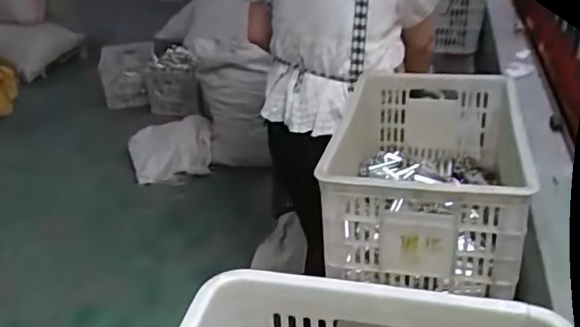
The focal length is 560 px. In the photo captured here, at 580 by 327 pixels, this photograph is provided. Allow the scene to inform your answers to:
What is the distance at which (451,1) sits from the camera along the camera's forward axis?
2355 millimetres

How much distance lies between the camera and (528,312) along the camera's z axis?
52.2 centimetres

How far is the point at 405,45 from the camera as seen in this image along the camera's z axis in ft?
4.551

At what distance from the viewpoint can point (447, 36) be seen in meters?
2.430

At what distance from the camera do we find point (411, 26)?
1.365m

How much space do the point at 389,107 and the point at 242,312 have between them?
2.676 ft

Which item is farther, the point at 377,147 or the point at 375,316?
the point at 377,147

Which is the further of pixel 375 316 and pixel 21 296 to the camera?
pixel 21 296

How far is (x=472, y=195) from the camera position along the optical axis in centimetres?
77.4

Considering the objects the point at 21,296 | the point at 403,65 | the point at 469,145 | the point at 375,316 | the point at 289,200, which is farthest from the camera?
the point at 21,296

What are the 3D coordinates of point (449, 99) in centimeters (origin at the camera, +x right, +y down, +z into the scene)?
(35.6, -14.2, 124.4)

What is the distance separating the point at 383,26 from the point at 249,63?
4.547 feet

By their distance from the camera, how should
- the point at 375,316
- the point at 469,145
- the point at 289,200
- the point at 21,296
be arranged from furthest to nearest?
the point at 21,296 > the point at 289,200 > the point at 469,145 > the point at 375,316

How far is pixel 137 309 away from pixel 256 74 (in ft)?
3.860

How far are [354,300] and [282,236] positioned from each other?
1.429 m

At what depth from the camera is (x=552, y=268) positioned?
91.9 centimetres

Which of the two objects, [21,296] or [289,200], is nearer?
[289,200]

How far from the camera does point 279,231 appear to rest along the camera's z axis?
1996 mm

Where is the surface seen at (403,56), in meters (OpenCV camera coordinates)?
(0.281, -0.265, 1.387)

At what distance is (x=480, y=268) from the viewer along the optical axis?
0.843 m

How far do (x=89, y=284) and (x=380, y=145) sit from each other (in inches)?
53.12

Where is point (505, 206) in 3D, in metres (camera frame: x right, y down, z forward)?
(0.298, 0.060, 0.773)

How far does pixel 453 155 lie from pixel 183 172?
1812 millimetres
